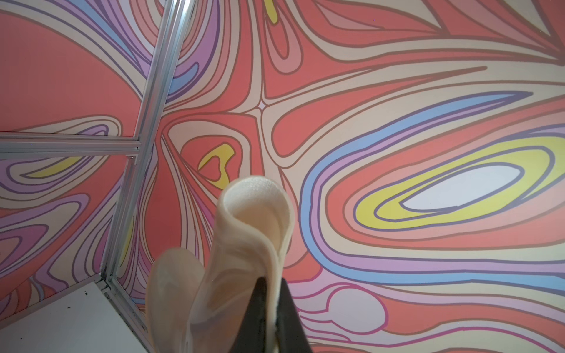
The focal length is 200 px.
### depth from camera for pixel column 377, row 287
Depth: 31.9 centimetres.

### Pixel column 231, row 19 further away than pixel column 444, row 291?
yes

### For this image, determine the depth of pixel column 38, row 224.
Pixel column 38, row 224 sits about 43.6 centimetres away.

### How far from pixel column 162, row 34 is pixel column 444, row 291?
Somewhere around 64.8 centimetres.

